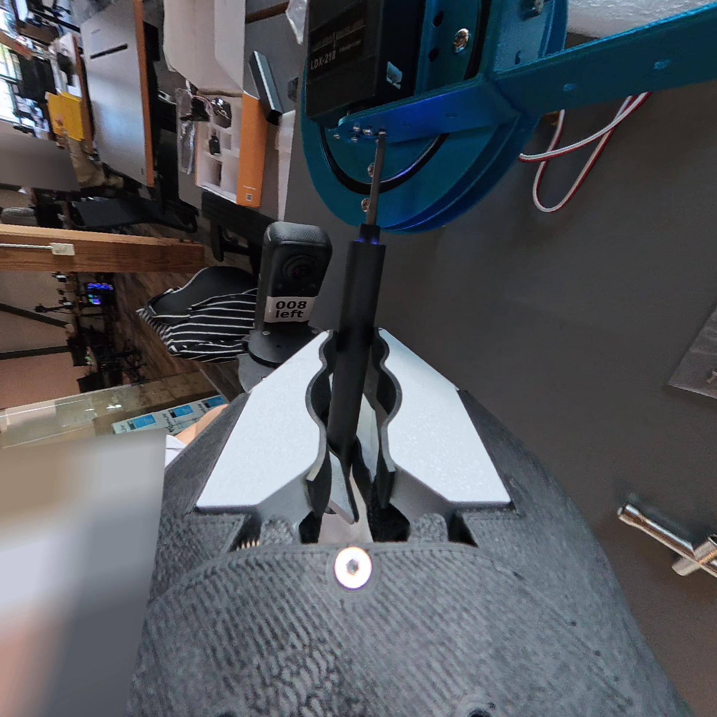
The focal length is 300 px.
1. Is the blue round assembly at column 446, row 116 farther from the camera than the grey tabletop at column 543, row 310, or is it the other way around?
The grey tabletop, I'd say.
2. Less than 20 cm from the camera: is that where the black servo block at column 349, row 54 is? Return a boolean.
true
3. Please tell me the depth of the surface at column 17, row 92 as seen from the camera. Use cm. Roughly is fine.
437 cm, roughly.
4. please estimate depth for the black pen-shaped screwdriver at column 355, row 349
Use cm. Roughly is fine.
14 cm, roughly.
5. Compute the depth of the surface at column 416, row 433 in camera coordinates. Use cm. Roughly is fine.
The surface at column 416, row 433 sits about 8 cm away.
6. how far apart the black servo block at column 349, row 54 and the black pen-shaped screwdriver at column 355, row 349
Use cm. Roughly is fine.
About 11 cm apart.
